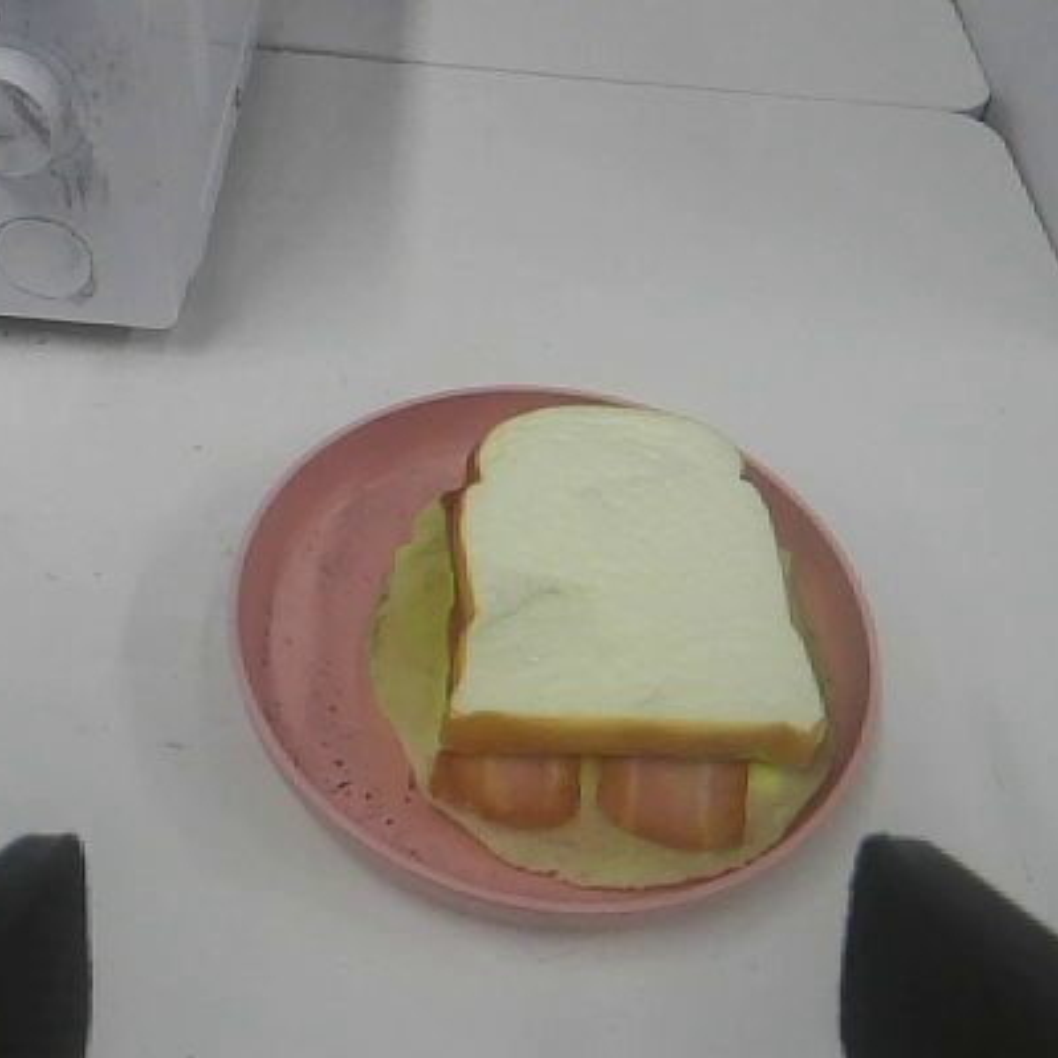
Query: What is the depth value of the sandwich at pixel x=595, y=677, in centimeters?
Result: about 38.0 cm
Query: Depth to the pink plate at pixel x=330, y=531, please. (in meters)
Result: about 0.460 m
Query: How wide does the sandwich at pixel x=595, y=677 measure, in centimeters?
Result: about 13.0 cm
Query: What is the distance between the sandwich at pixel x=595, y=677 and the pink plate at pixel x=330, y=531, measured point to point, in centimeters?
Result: about 12.5 cm
